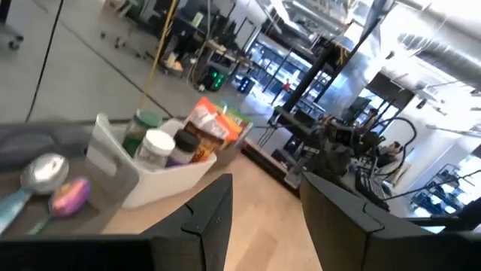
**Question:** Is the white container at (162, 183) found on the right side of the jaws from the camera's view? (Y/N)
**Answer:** N.

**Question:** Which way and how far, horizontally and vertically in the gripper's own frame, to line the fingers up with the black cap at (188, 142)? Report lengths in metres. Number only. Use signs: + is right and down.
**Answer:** [-0.099, 0.087]

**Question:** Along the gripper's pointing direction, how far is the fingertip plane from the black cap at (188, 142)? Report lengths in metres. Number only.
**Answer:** 0.274

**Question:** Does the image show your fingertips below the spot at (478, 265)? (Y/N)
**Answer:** N.

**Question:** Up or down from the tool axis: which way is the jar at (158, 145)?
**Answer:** down

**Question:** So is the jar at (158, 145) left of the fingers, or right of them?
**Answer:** left

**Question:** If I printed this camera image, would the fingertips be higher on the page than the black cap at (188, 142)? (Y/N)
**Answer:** N.

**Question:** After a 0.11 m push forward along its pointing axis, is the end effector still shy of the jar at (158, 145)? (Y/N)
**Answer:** Y.

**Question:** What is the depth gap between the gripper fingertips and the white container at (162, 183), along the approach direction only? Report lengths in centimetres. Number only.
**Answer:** 23.1

